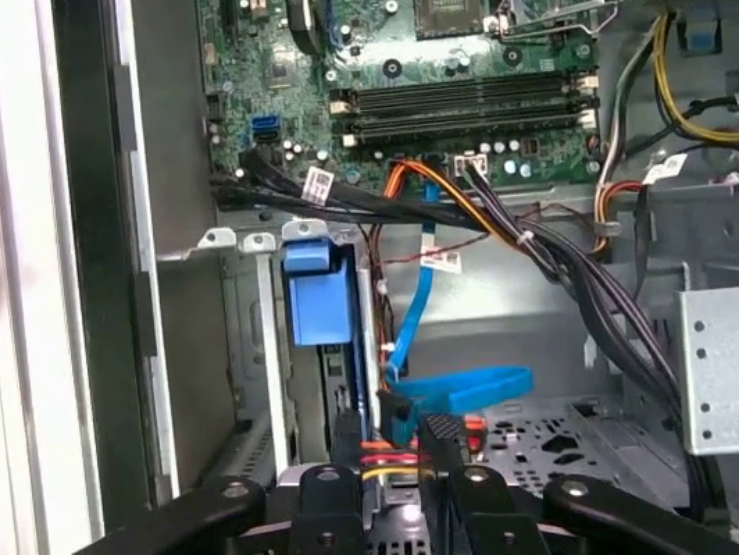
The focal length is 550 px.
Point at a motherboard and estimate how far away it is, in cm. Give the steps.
Pixel: (382, 25)
Edge pixels: (202, 38), (595, 38)
Apparent size = 595 − 202 = 393 px
Actual size ≈ 24.6 cm
Distance = focal length × actual size ÷ apparent size = 550 × 24.6 ÷ 393 = 34.4 cm
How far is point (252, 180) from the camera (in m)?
0.336
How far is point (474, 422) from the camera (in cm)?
23.3
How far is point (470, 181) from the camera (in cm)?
30.8
